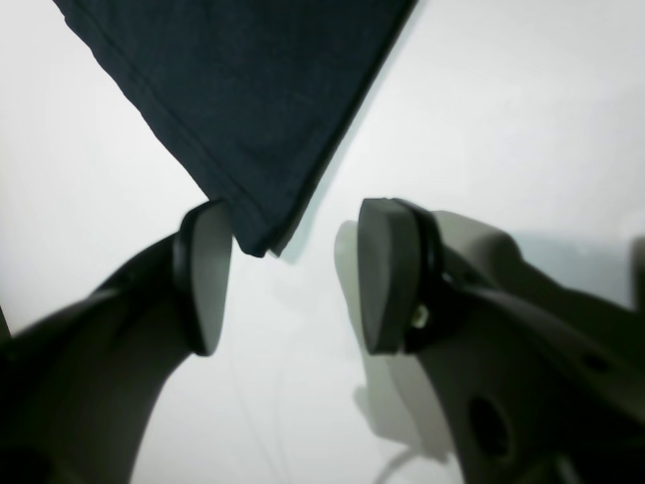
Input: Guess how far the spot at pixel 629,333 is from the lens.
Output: Approximately 10.8 centimeters.
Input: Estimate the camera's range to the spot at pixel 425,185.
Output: Approximately 13.9 centimeters.
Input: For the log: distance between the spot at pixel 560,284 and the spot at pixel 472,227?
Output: Approximately 3.2 centimeters.
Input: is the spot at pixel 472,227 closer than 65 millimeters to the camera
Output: No.
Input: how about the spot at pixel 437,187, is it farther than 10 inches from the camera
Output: No.
